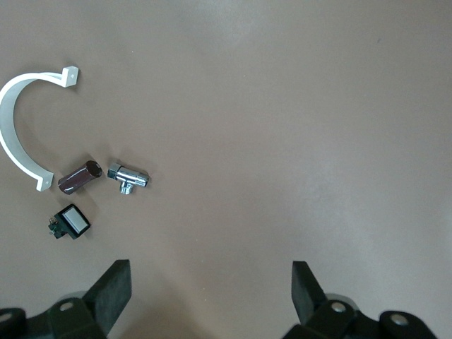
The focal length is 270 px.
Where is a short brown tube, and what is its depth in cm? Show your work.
Pixel: (90, 171)
Opposite edges: (60, 189), (99, 165)
Span in pixels = sqrt((99 - 60)^2 + (189 - 165)^2) = 46 px
Actual span: about 6.8 cm
Depth = focal length * actual span / span in pixels = 270 * 6.8 / 46 = 39.9 cm
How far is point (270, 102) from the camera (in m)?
0.37
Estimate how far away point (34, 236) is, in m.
0.48
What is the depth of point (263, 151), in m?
0.40
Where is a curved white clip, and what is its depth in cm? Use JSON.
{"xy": [66, 79], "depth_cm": 36.5}
